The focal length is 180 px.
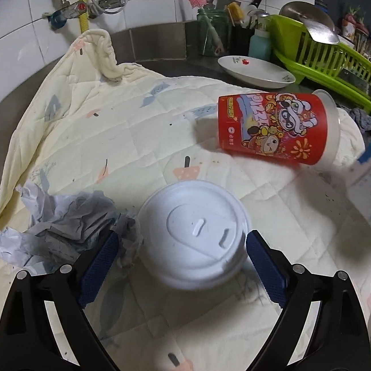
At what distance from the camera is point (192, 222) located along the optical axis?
0.403 ft

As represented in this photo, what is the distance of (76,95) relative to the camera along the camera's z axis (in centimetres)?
24.6

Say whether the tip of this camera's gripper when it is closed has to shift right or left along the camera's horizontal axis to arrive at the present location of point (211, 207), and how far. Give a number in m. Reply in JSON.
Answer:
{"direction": "right", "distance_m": 0.022}

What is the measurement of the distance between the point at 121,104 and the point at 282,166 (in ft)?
0.831

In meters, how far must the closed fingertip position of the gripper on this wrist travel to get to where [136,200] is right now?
0.054

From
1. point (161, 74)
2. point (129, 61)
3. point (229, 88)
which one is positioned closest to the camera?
point (229, 88)

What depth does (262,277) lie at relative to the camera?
8.4 cm

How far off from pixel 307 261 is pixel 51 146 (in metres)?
0.349

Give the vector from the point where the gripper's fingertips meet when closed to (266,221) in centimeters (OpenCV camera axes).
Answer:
(7.3, -0.3, 0.9)

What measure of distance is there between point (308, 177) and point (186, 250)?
0.508ft

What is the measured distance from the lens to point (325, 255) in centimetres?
11.5

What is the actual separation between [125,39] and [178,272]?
56.5 centimetres

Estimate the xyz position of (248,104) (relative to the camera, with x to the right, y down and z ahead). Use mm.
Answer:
(56, -72, 138)

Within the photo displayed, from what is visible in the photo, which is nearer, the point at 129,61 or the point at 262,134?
the point at 262,134

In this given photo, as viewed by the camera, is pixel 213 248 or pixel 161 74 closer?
pixel 213 248

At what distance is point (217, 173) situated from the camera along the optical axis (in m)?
0.168

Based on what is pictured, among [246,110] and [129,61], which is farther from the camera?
[129,61]

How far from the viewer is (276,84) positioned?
277mm

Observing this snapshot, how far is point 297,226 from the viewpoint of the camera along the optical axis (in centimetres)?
13.4

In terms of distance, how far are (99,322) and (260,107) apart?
22.4 centimetres

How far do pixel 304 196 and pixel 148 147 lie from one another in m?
0.178

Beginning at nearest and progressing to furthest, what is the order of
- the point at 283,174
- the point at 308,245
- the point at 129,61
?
the point at 308,245, the point at 283,174, the point at 129,61

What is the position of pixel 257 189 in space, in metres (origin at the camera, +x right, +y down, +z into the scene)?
(0.068, 0.004, 0.157)

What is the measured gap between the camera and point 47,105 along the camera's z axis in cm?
18.4

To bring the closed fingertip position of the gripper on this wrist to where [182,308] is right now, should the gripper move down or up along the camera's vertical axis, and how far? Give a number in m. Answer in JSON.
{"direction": "down", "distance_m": 0.056}

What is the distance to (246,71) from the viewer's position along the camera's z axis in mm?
344

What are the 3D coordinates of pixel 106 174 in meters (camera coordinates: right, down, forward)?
(-0.084, -0.011, 0.174)
